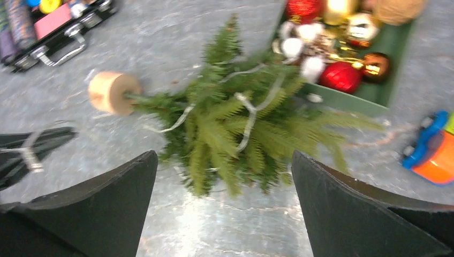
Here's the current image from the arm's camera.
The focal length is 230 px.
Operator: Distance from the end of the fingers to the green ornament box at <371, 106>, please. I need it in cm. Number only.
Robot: 25.1
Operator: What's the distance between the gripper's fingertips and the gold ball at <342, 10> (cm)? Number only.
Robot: 33.0
